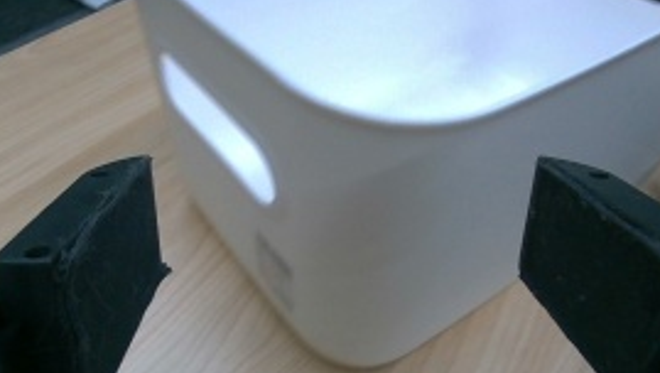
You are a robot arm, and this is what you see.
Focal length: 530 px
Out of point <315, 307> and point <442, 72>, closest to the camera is point <315, 307>.
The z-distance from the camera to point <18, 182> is 12.0 inches.
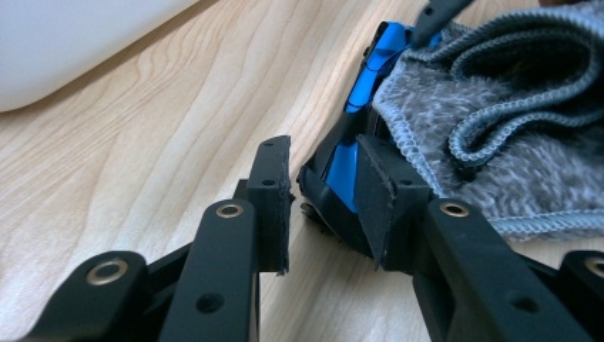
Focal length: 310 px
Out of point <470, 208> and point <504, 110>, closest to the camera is point <470, 208>.
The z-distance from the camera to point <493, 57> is 4.9 inches.
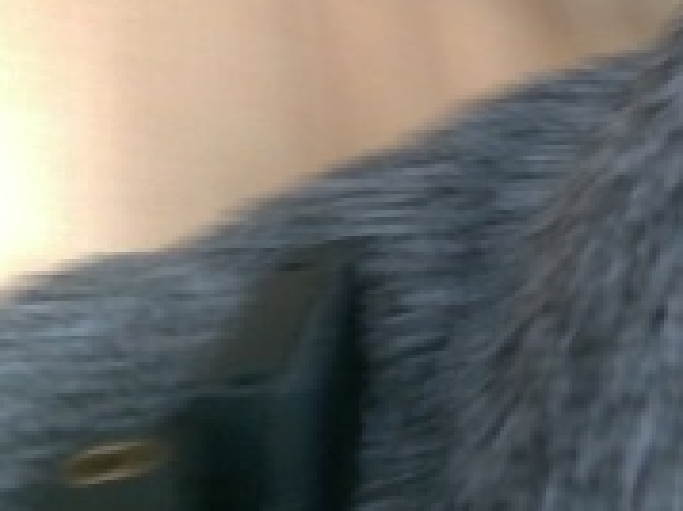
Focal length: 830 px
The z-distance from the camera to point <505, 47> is 6.5 inches.
